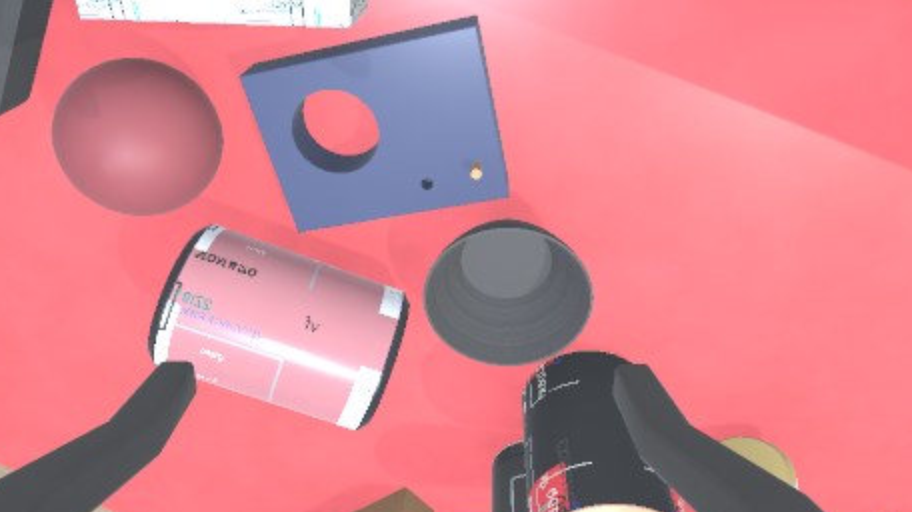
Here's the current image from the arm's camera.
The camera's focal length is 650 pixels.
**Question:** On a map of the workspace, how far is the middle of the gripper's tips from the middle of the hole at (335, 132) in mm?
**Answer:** Around 50 millimeters.

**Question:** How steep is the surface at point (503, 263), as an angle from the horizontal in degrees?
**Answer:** Around 0°.

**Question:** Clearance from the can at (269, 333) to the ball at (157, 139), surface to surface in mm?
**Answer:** Around 16 millimeters.

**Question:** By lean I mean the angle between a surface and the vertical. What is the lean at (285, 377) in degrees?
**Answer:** Around 84°.

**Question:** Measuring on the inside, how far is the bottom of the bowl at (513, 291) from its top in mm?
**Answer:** Around 36 millimeters.

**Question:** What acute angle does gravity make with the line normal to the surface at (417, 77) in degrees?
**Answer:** Around 0°.

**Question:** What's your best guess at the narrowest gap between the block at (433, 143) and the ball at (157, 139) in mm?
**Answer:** Around 15 millimeters.

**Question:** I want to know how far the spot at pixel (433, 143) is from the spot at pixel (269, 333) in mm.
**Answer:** Around 113 millimeters.

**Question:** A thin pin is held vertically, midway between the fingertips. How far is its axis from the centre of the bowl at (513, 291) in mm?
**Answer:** Around 82 millimeters.

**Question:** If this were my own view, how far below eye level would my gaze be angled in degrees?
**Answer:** Around 58°.

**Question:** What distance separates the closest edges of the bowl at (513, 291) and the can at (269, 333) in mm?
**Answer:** Around 9 millimeters.

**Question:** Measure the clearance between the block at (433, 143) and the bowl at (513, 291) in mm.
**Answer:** Around 10 millimeters.

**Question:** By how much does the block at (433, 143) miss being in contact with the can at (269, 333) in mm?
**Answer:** Around 12 millimeters.

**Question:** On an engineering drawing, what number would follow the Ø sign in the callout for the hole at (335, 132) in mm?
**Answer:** Around 40 millimeters.

